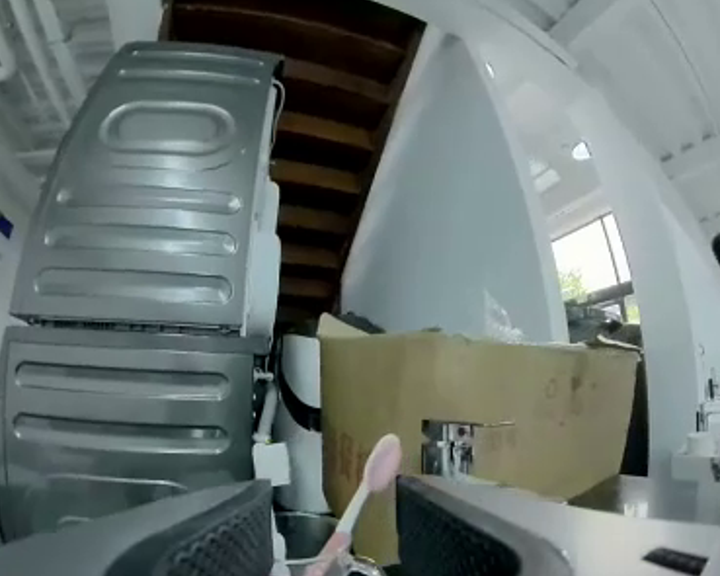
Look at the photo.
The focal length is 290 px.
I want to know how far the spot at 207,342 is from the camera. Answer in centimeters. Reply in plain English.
The spot at 207,342 sits about 47 cm away.
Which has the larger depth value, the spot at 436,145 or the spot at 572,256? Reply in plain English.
I think the spot at 572,256.
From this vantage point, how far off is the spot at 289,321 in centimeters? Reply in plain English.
Roughly 229 cm.
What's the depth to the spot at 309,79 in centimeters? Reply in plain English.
Close to 138 cm.
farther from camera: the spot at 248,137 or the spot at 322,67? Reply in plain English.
I think the spot at 322,67.
